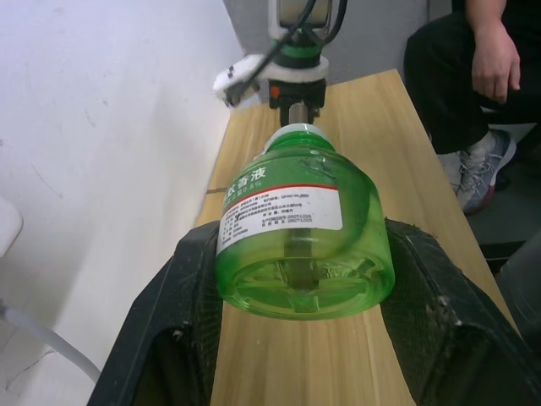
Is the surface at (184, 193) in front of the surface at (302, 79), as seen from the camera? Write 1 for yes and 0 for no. 0
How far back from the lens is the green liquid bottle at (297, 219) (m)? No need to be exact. Roughly 0.07 m.
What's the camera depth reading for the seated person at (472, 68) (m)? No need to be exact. Roughly 0.80 m.
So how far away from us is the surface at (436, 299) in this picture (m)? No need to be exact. Roughly 0.06 m.
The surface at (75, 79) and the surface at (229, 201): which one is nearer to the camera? The surface at (229, 201).
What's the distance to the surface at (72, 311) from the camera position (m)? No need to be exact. Roughly 0.23 m.
